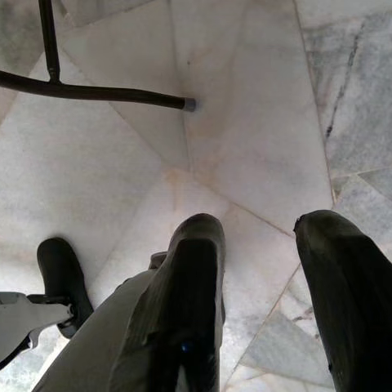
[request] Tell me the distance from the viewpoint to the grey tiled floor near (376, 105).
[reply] It's about 0.607 m away.
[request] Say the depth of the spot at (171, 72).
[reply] Approximately 0.636 m.
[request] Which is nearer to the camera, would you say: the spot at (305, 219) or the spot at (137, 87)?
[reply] The spot at (305, 219) is nearer the lens.
